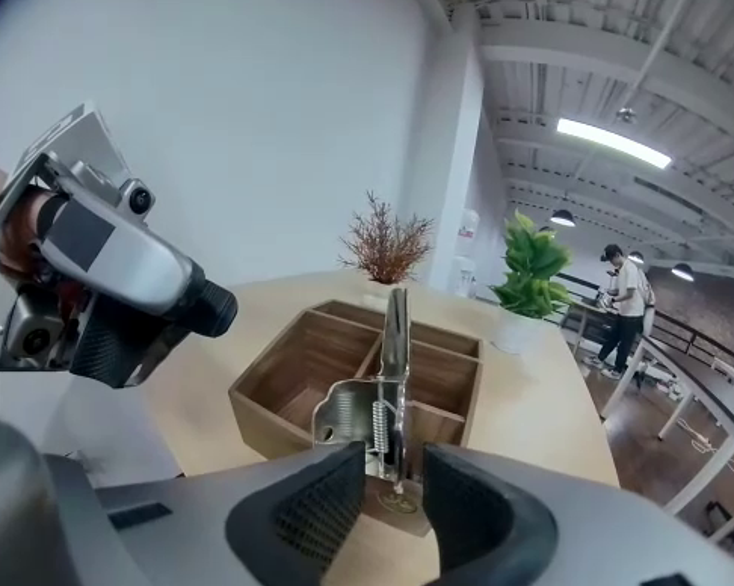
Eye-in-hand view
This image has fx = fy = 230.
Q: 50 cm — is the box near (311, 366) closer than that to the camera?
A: Yep
